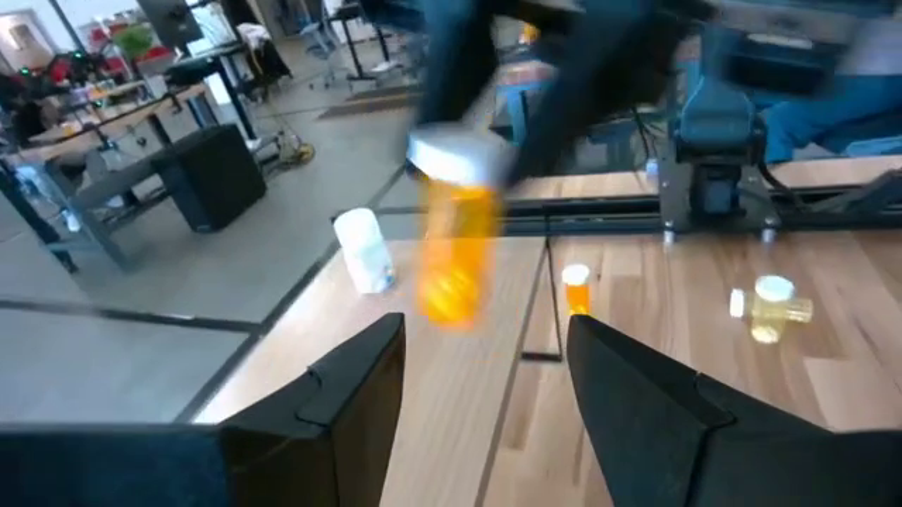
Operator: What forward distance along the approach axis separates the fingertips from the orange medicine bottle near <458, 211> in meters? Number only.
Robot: 0.018
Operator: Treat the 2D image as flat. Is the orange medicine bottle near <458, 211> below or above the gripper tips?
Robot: above
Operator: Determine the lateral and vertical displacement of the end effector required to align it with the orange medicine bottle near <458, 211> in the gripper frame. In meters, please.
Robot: left: 0.009 / up: 0.026
